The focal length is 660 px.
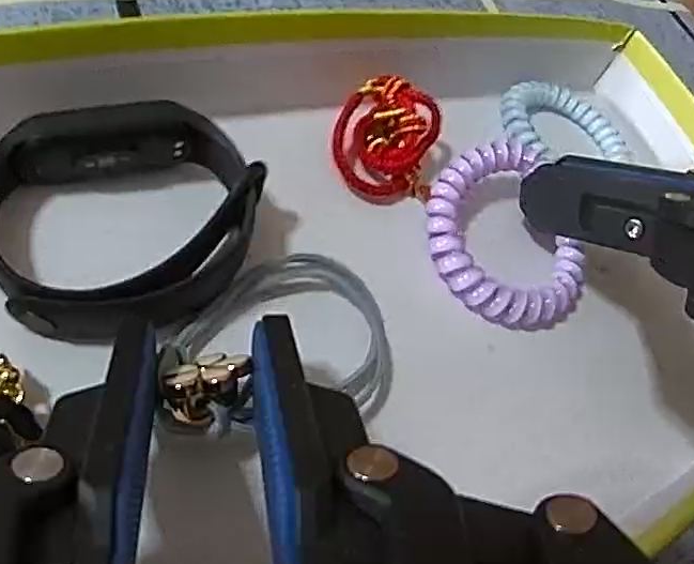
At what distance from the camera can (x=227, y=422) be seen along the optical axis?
129mm

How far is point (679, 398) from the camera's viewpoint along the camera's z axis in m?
0.184

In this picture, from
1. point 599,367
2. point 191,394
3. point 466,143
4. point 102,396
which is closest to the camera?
point 102,396

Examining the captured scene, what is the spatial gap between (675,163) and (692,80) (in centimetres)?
9.8

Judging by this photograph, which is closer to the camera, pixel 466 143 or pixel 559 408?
pixel 559 408

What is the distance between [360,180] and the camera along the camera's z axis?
17.2cm

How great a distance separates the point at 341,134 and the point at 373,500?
0.115 m

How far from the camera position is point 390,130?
0.594ft

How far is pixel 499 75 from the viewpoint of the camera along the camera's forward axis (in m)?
0.216

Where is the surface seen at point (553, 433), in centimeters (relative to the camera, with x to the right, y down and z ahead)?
(5.4, 4.0, 16.2)

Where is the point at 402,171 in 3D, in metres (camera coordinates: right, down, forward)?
(0.016, -0.029, 0.178)

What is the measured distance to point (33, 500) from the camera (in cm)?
7.0

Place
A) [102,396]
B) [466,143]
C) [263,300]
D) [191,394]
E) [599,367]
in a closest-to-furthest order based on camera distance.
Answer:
[102,396]
[191,394]
[263,300]
[599,367]
[466,143]

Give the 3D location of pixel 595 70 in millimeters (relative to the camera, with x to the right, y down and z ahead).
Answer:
(103, -79, 241)

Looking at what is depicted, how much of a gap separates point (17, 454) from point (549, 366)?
0.135 m

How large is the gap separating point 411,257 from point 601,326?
64 millimetres

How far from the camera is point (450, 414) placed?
6.08 inches

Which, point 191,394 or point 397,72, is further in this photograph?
point 397,72

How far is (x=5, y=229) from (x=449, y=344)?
11.1cm

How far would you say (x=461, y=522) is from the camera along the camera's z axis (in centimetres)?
7.7

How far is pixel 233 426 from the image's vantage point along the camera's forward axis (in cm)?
13.1

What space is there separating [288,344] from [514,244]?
0.099 m

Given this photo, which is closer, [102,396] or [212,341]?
[102,396]
